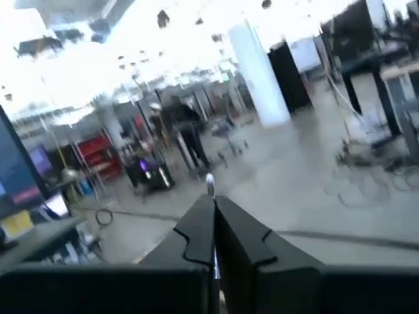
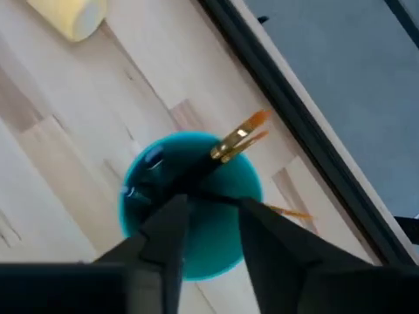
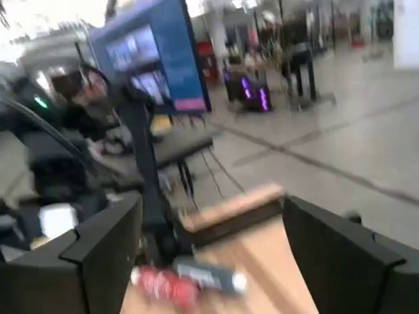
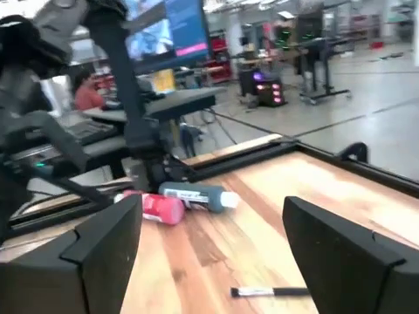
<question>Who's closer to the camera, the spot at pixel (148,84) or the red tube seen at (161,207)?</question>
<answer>red tube seen at (161,207)</answer>
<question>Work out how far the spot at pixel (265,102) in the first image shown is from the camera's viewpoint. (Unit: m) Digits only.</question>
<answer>5.54</answer>
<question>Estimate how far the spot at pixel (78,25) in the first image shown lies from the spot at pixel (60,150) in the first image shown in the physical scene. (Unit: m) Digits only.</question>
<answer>2.08</answer>
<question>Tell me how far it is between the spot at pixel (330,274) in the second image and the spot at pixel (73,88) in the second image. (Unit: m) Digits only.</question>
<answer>0.27</answer>
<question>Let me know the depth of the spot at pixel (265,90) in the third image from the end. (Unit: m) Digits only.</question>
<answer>0.31</answer>
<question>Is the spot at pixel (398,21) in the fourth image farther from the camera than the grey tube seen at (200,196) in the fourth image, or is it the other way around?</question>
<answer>spot at pixel (398,21) in the fourth image</answer>
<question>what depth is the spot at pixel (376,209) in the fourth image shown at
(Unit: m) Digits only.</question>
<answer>0.47</answer>
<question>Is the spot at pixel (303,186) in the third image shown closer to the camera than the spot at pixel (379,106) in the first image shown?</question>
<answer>Yes</answer>
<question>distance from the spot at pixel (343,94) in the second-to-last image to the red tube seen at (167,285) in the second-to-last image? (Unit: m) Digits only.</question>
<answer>5.37</answer>
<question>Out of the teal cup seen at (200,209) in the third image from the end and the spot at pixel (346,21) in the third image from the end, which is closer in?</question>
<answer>teal cup seen at (200,209) in the third image from the end</answer>
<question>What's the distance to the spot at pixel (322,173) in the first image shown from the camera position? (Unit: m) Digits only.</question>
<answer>3.12</answer>
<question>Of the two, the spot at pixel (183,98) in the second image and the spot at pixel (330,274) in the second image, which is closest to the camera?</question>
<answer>spot at pixel (330,274) in the second image</answer>
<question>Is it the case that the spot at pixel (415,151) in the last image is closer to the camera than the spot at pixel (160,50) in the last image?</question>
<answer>No</answer>
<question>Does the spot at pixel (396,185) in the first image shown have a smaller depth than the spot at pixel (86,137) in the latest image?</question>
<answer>No</answer>
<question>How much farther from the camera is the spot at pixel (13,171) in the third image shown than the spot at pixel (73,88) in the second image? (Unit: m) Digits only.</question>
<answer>4.13</answer>
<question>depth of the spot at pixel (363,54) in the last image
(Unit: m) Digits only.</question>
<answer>6.24</answer>
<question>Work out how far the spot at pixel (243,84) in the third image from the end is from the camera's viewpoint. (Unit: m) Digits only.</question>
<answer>0.30</answer>
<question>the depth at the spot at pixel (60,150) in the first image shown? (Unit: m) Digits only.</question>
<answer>4.74</answer>
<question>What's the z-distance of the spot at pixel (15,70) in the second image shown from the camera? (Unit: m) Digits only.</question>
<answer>0.24</answer>
